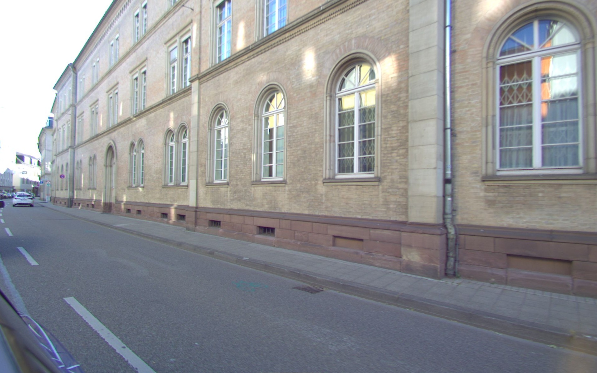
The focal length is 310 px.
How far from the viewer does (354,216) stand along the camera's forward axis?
6.91 metres

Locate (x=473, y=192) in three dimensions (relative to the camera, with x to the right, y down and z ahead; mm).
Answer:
(3214, 131, 5547)

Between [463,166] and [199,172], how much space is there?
923 cm

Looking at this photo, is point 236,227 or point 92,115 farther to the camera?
point 92,115

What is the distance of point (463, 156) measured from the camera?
566 centimetres

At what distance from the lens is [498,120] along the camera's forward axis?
213 inches

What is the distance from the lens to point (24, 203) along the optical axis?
33433 mm

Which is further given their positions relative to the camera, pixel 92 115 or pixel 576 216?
pixel 92 115

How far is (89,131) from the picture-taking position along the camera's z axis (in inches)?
1068

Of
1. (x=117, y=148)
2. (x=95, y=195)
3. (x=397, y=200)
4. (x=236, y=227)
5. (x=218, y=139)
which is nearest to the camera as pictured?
(x=397, y=200)

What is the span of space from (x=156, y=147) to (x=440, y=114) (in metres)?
14.2

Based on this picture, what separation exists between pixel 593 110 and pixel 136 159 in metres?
19.2

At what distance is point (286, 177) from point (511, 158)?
5052mm

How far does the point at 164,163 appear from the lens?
15270mm

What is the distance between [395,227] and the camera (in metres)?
6.05

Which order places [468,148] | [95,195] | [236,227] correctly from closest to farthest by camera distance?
[468,148]
[236,227]
[95,195]

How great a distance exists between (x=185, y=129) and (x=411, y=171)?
11120 mm

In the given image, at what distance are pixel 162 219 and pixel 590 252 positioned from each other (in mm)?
15020

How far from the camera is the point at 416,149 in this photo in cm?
584

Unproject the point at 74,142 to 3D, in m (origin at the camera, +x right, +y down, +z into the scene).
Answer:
(-22.17, -4.25, 31.38)

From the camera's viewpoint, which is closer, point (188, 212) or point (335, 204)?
point (335, 204)

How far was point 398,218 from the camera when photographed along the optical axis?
612 cm

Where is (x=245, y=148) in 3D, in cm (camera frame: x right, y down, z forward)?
(-155, -115, 986)
